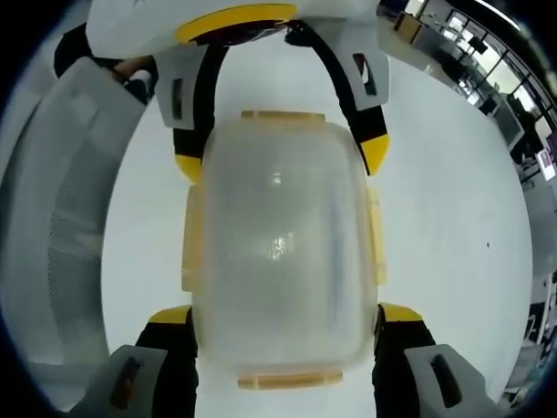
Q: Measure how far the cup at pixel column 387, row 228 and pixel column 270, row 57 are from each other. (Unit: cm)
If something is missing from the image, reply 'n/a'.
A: n/a
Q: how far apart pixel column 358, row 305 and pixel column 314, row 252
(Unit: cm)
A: 4.4cm
